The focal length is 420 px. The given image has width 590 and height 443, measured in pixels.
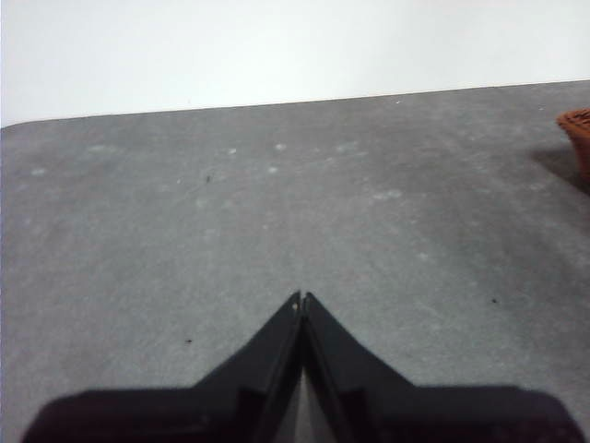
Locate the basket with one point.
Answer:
(577, 128)

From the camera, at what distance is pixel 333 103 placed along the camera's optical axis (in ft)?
2.30

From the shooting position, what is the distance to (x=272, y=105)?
70.0 centimetres

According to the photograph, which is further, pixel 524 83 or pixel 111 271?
pixel 524 83

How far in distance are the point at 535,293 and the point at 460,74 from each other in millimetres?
537

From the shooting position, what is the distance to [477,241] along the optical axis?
365 millimetres

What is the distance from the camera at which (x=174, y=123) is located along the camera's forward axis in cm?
63.8

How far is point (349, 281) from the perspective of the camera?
0.32m

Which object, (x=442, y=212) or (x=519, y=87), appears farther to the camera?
(x=519, y=87)

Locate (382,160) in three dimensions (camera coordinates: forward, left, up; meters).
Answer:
(0.511, -0.098, 0.076)

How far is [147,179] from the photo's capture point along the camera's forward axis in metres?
0.48

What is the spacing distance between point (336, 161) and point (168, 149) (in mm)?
224

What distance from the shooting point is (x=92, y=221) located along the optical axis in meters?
0.41

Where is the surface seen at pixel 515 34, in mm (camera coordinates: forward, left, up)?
(710, -361, 317)

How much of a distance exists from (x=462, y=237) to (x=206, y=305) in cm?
22.5

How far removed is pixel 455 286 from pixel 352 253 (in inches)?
3.35

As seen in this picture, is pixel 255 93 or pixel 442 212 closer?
pixel 442 212

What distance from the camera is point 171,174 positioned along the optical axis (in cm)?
49.0
